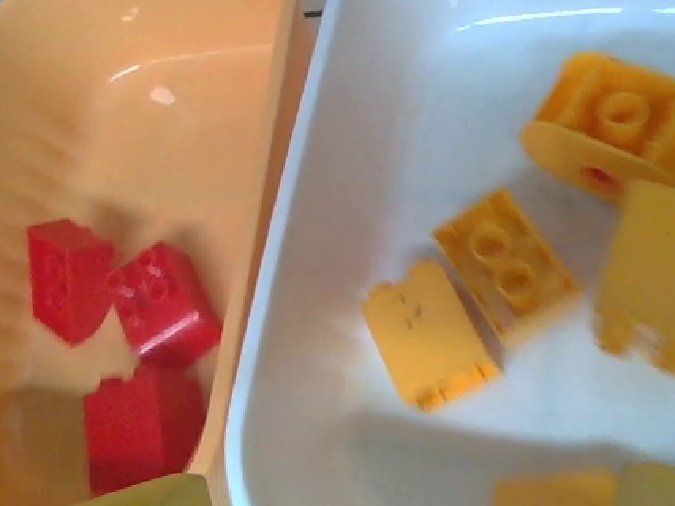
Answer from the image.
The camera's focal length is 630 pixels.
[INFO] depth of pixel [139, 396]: 235 millimetres.
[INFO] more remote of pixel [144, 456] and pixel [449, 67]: Pixel [449, 67].
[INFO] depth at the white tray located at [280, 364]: 196 millimetres.
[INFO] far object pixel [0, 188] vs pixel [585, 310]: Pixel [0, 188].
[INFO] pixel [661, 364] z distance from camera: 192 millimetres.
